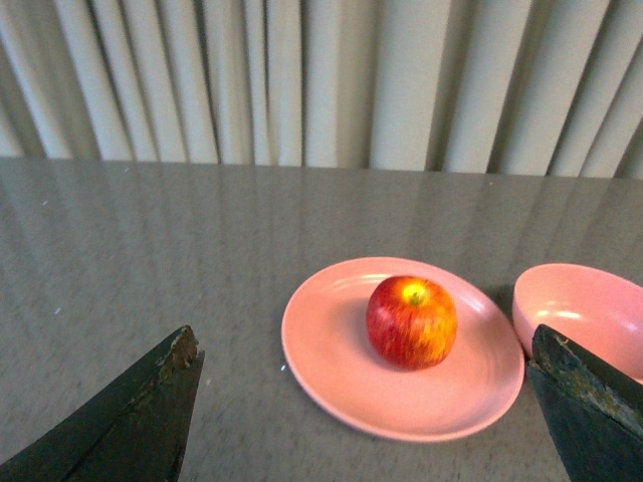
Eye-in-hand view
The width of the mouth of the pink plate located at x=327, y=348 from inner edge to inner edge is 7.3 inches.
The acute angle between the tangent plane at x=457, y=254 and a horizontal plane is 0 deg.
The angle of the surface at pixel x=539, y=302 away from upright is 25 deg.
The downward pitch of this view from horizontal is 33 deg.
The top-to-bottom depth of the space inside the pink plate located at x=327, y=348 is 0.9 inches.
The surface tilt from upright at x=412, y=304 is 84 deg.
